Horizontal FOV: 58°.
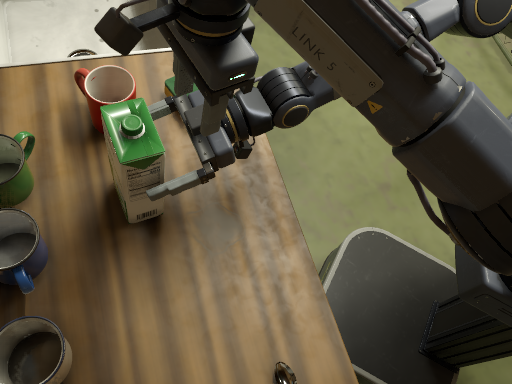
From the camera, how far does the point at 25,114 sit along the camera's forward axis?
0.792 m

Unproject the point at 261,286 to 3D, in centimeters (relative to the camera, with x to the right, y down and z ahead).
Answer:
(0.9, 14.8, 72.9)

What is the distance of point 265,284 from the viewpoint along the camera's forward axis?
2.402 ft

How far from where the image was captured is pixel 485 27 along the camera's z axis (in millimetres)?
655

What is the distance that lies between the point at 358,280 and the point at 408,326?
0.202m

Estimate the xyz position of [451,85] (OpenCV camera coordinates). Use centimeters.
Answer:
(13.4, -7.3, 31.9)

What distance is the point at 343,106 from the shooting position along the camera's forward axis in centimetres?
212.8

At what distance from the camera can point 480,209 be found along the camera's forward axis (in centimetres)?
33.9

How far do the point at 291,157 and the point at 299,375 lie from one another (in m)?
1.336

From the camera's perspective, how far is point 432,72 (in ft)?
1.019

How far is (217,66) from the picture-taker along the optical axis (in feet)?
1.283

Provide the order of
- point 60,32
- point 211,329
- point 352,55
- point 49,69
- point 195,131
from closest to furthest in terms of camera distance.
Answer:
point 352,55, point 195,131, point 211,329, point 49,69, point 60,32

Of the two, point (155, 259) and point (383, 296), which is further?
point (383, 296)

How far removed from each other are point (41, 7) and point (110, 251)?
991 mm

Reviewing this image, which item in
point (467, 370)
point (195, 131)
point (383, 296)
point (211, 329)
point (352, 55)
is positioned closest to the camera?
point (352, 55)

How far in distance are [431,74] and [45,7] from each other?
53.68 inches

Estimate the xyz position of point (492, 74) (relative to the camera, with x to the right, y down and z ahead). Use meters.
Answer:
(1.231, -0.612, 2.418)

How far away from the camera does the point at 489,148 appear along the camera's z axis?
32.1 cm

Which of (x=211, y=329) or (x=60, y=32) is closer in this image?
(x=211, y=329)

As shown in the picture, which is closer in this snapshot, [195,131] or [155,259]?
[195,131]

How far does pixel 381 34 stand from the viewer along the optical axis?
0.309 m

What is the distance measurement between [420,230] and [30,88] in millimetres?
1557

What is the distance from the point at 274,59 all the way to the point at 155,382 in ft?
5.888
